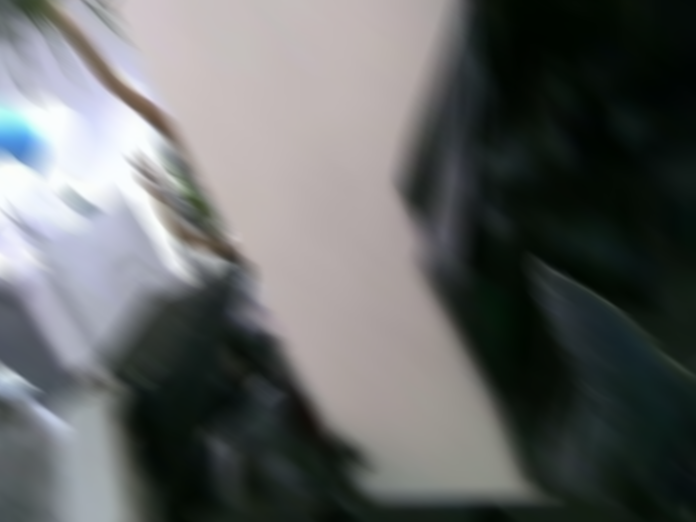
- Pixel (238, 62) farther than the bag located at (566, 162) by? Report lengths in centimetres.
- 21.8 cm
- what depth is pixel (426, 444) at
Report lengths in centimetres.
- 59.1 cm
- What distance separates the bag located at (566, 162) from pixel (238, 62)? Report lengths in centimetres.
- 41.7 cm
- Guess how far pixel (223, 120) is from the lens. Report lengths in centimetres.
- 55.3 cm
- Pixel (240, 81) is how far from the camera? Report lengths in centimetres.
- 50.2 cm
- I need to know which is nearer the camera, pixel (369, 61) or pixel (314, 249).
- Pixel (369, 61)
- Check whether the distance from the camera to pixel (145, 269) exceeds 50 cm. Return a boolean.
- True
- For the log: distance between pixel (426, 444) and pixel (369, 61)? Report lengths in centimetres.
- 45.8 cm
